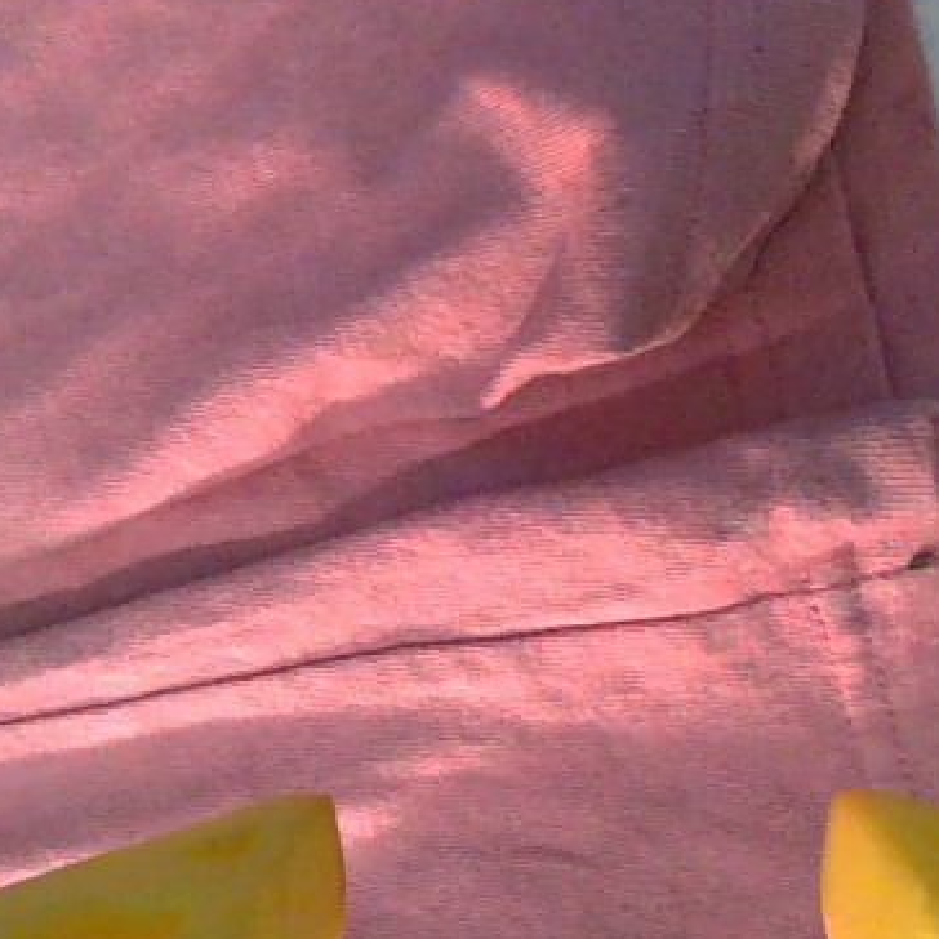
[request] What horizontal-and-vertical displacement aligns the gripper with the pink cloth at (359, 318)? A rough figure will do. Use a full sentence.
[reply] Centering the claw on the pink cloth means moving it 3 centimeters left and 3 centimeters up.
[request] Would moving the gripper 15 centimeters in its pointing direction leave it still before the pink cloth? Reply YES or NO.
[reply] NO.
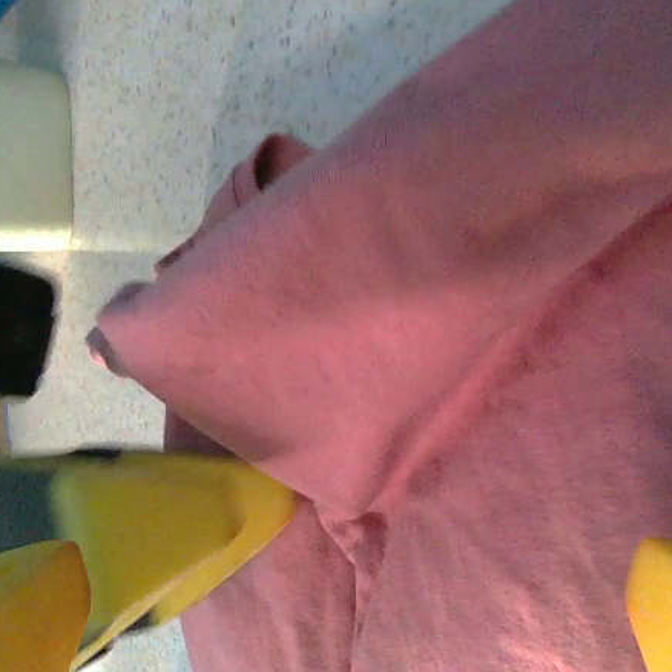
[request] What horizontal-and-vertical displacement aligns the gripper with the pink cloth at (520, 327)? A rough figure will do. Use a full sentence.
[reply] Centering the claw on the pink cloth means moving it 4 centimeters right and 1 centimeter up.
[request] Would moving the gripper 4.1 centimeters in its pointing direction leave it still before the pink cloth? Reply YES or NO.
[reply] YES.
